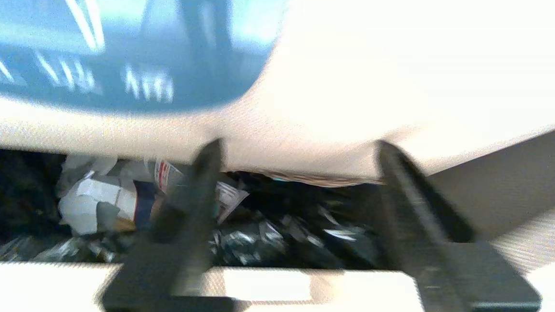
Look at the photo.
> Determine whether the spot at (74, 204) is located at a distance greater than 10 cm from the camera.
yes
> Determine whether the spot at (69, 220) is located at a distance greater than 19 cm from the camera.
yes
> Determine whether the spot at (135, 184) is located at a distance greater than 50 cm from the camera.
no
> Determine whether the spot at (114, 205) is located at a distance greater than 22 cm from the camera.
yes
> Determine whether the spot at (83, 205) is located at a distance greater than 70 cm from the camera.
no
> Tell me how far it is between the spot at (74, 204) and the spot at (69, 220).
I'd say 1.9 cm.
